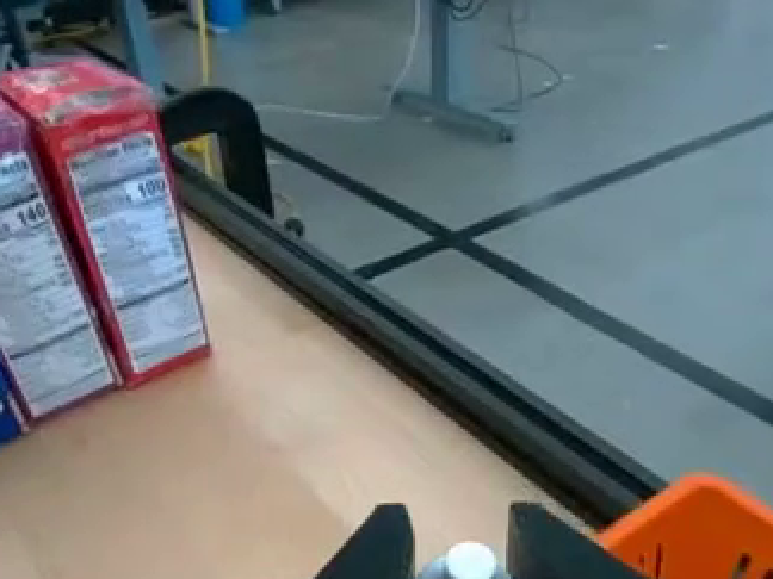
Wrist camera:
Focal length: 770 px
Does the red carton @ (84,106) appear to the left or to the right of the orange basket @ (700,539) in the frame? Left.
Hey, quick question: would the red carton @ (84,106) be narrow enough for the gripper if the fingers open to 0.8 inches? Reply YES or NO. NO.
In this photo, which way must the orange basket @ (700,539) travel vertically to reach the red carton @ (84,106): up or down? Up.
